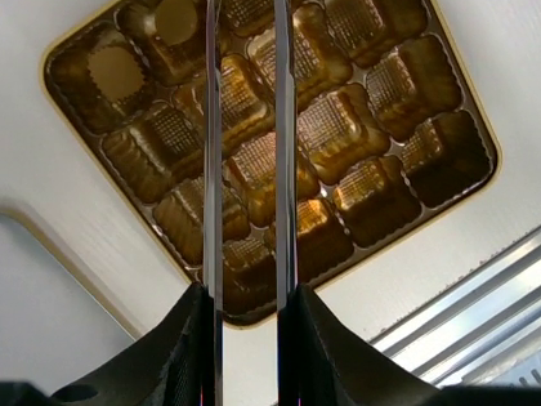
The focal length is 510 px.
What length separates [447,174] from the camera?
29.5cm

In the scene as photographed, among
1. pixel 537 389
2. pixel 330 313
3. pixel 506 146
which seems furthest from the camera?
pixel 506 146

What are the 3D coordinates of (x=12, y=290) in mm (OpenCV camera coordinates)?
(-169, 57, 322)

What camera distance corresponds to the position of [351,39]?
28.4 cm

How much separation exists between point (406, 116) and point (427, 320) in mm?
159

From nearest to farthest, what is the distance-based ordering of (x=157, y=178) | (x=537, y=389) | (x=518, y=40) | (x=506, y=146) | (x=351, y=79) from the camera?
(x=537, y=389) < (x=351, y=79) < (x=157, y=178) < (x=518, y=40) < (x=506, y=146)

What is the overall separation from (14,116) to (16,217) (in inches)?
2.42

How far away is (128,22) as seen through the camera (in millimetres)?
254

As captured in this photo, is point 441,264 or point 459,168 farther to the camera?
point 441,264

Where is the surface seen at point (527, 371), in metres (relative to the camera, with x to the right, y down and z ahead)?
(0.200, 0.132, 0.387)

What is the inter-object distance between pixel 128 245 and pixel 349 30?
0.609 feet

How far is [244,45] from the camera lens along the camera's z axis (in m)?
0.280

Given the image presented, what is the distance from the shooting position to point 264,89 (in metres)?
0.286

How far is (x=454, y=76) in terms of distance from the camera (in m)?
0.260

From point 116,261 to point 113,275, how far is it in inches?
0.41

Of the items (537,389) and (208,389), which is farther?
(208,389)

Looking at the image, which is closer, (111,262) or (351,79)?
(351,79)

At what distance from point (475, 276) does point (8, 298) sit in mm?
320

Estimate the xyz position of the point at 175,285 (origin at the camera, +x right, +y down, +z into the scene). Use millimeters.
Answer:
(-63, 55, 334)

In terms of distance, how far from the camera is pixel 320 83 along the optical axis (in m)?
0.274

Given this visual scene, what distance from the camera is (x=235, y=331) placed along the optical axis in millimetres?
350

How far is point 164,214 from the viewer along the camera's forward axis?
0.898 ft

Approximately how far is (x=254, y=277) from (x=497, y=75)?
19.5 cm
